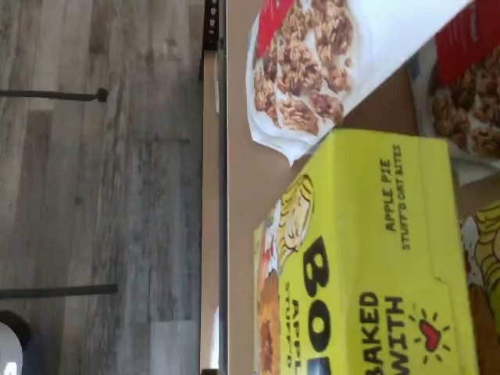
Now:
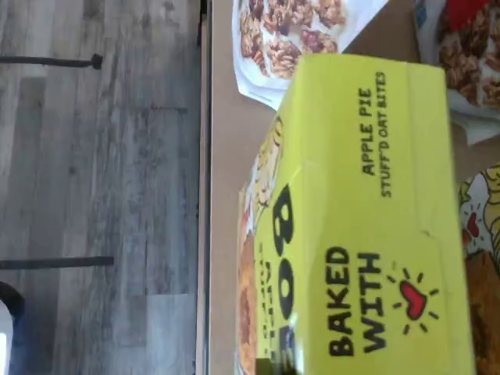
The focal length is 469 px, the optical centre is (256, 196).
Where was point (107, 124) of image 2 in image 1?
[112, 155]
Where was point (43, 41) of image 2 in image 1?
[50, 75]
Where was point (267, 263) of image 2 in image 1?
[294, 301]
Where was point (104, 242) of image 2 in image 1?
[108, 270]
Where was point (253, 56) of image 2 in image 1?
[266, 110]
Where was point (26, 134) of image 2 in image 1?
[33, 166]
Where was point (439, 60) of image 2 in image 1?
[432, 111]
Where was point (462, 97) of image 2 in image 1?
[454, 144]
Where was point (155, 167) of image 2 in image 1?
[159, 196]
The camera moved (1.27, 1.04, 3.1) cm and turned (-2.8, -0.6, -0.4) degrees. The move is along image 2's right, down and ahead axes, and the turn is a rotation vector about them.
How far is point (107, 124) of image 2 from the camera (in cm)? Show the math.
Same point in image 1: (112, 155)
Lens distortion: small
Without the rotation = (112, 155) rotated by (2.8, 0.6, 0.4) degrees = (117, 131)
Parallax in x = 117 - 107 = 10 px
Pixels from centre = 117 - 256 = -139 px
Depth = (focal length * move right - pixels from centre * move ahead) / parallax = (469 * 1.27 - (-139) * 3.1) / 10 = (595.63 - (-430.9)) / 10 = 1026.53 / 10 = 102.7 cm
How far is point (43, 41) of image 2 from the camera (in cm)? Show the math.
Same point in image 1: (50, 75)
Lens distortion: small
Without the rotation = (50, 75) rotated by (2.8, 0.6, 0.4) degrees = (54, 49)
Parallax in x = 54 - 43 = 11 px
Pixels from centre = 54 - 256 = -202 px
Depth = (focal length * move right - pixels from centre * move ahead) / parallax = (469 * 1.27 - (-202) * 3.1) / 11 = (595.63 - (-626.2)) / 11 = 1221.83 / 11 = 111.1 cm
